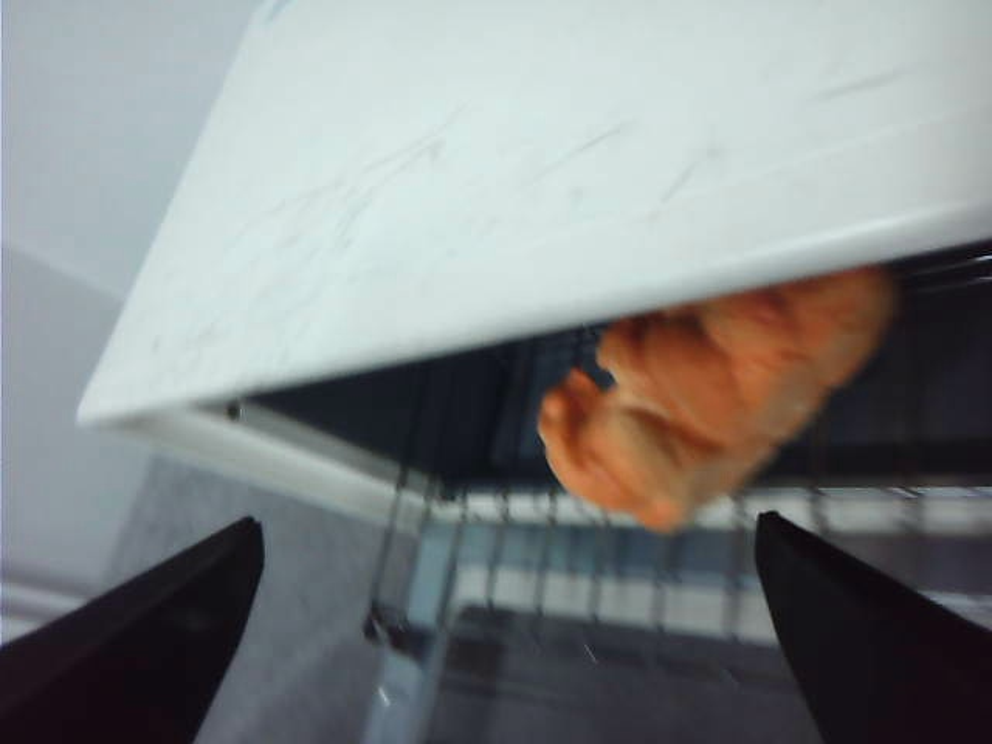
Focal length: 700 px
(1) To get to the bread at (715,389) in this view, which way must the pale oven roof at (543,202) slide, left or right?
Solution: Right
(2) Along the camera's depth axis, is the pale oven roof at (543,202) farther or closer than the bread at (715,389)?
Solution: Closer
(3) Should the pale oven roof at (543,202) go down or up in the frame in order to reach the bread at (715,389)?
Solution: Down
